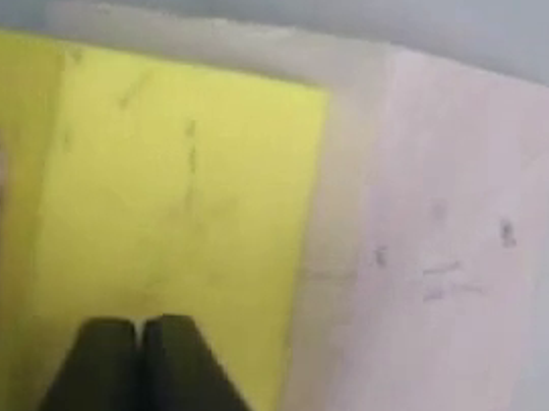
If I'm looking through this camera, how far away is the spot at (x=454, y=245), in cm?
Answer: It's 19.2 cm away.
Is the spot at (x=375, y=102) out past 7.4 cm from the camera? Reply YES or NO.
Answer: YES
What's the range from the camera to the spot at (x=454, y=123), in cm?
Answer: That's 18.1 cm.
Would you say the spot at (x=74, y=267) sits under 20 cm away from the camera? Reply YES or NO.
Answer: YES
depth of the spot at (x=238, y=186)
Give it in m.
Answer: I'd say 0.150 m.
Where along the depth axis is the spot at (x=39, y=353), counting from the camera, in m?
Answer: Close to 0.125 m.
